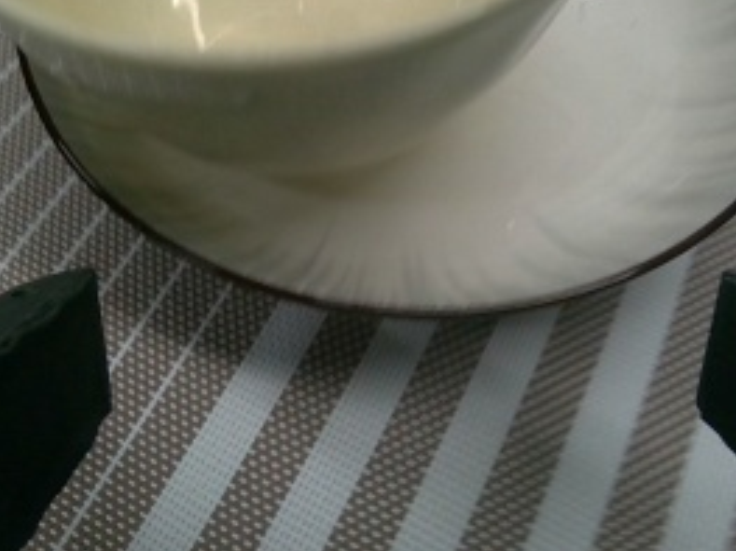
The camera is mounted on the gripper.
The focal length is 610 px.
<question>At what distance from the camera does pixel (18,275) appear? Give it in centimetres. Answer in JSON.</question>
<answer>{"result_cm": 14.0}</answer>
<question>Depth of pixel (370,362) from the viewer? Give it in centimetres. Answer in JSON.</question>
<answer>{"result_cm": 13.3}</answer>
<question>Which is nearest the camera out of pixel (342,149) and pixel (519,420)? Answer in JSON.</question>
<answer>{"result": "pixel (342,149)"}</answer>
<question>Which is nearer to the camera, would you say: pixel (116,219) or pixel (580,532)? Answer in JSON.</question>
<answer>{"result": "pixel (580,532)"}</answer>
